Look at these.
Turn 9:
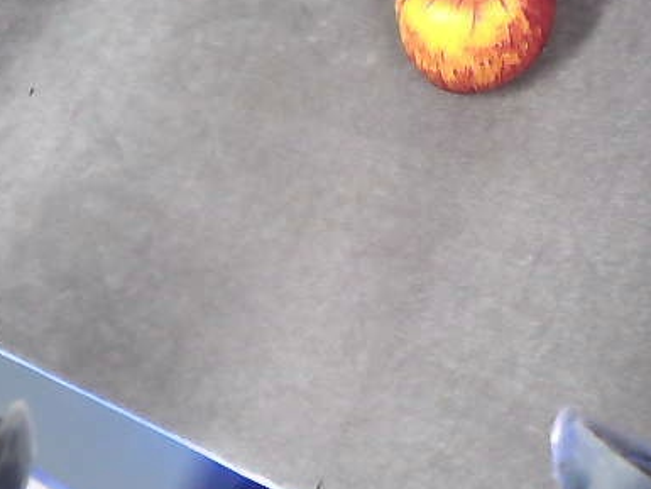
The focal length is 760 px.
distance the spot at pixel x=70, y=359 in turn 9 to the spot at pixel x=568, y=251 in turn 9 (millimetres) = 259
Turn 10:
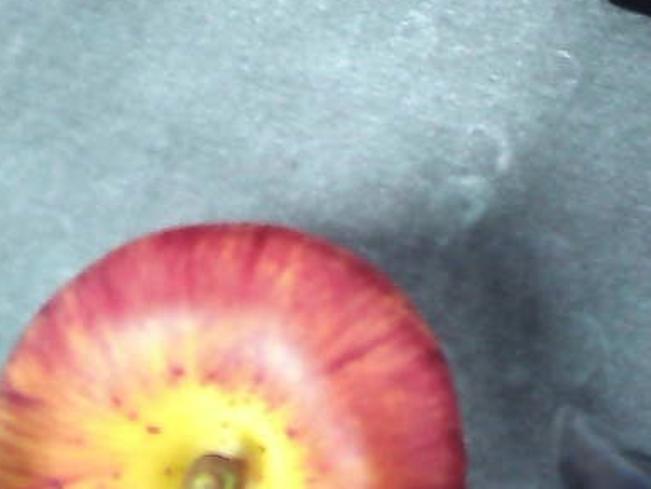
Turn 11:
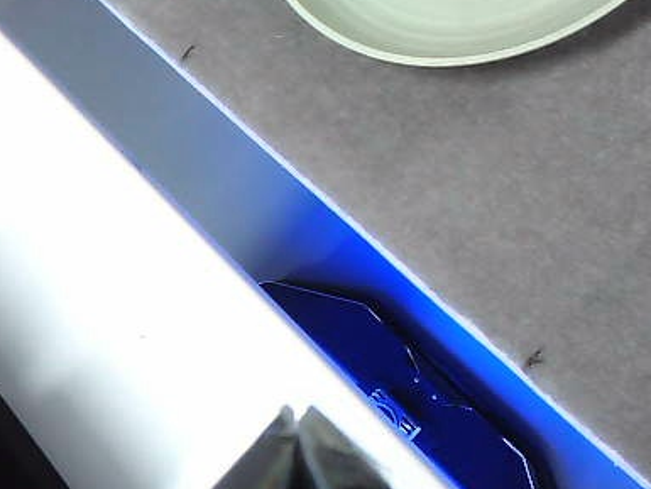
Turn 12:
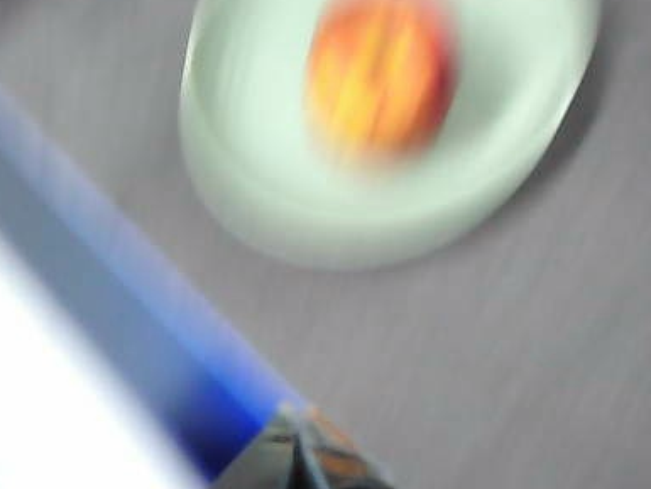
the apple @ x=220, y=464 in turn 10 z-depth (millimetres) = 92
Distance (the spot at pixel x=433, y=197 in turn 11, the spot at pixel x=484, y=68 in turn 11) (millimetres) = 59
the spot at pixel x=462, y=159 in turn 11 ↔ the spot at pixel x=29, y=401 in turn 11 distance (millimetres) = 232
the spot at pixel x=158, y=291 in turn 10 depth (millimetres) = 96
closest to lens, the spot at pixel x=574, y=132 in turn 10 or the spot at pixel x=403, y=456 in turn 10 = spot at pixel x=403, y=456 in turn 10
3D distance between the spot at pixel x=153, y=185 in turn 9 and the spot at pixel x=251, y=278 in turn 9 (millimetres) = 88
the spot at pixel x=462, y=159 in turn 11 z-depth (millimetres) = 326
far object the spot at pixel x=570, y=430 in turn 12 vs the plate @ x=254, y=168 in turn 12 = plate @ x=254, y=168 in turn 12
